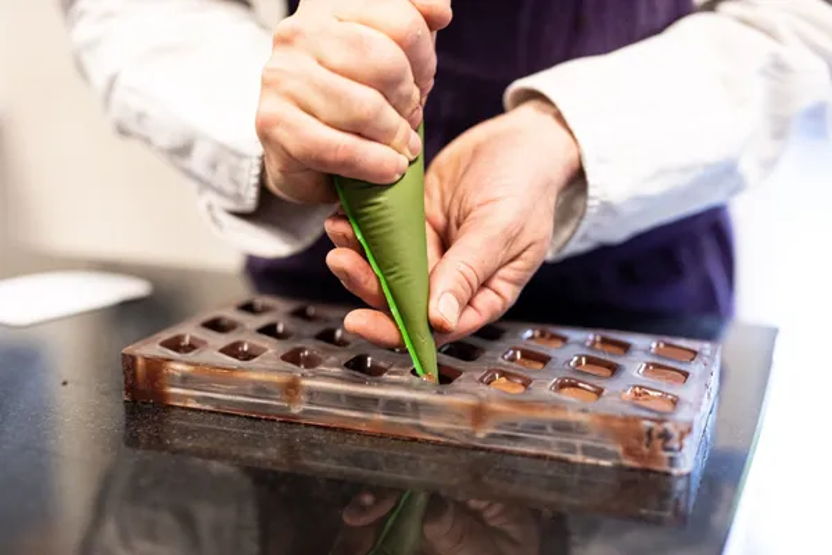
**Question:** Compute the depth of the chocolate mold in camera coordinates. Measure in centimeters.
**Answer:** Estimated at 64.3 cm.

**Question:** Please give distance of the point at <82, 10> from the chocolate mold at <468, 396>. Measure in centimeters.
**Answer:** It's about 46.7 cm.

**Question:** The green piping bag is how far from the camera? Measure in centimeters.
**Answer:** 67.6 cm or so.

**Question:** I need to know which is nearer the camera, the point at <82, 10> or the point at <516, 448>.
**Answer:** That's the point at <516, 448>.

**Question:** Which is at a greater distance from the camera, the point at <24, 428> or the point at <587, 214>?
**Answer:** The point at <587, 214> is further.

